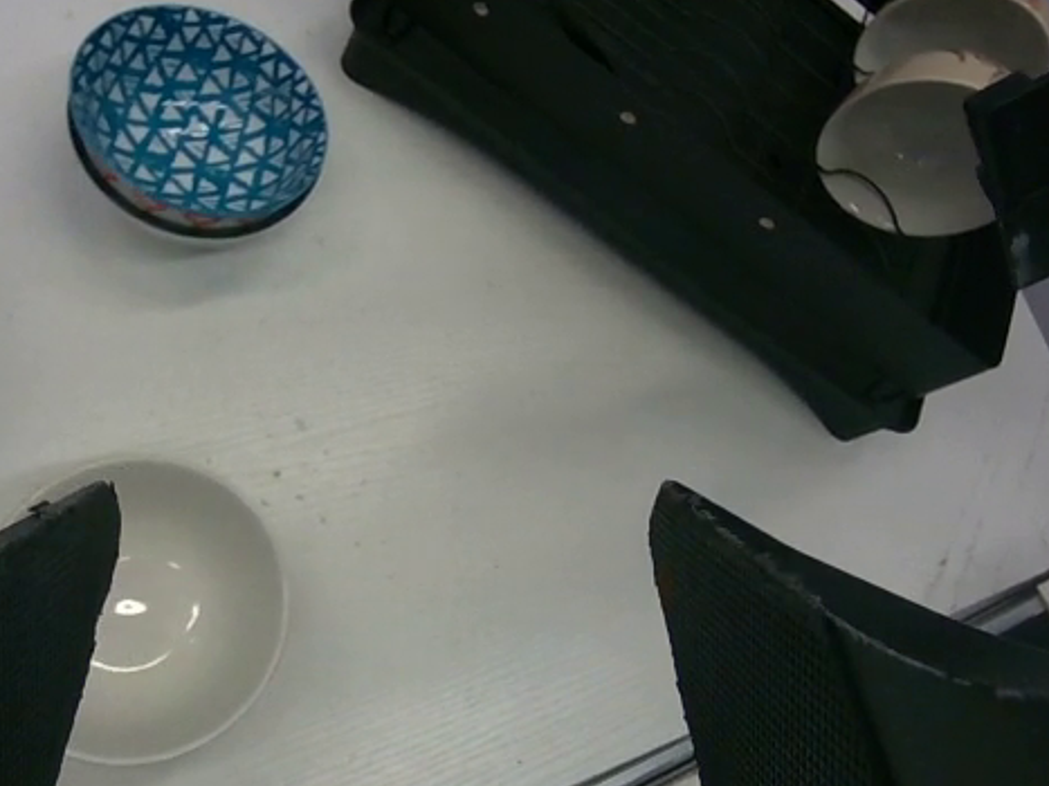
(1) What gripper opening do I need for the blue-patterned bowl in millimetres? Answer in JSON.
Solution: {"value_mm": 116}
